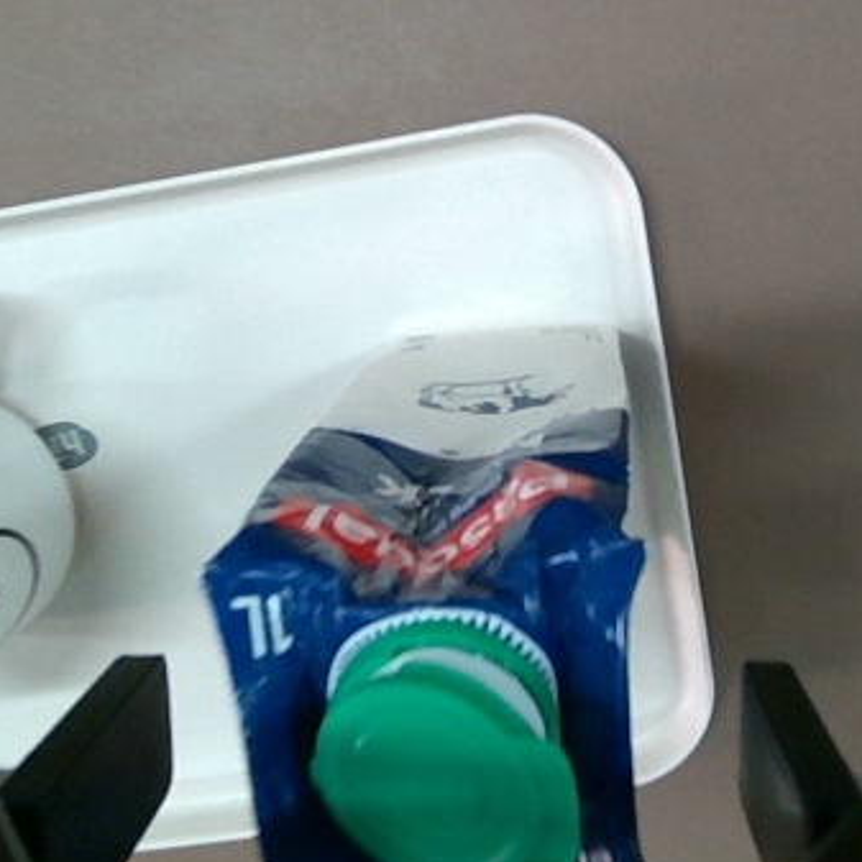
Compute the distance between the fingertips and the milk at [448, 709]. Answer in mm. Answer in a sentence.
The separation between the fingertips and the milk at [448, 709] measures 46 mm.
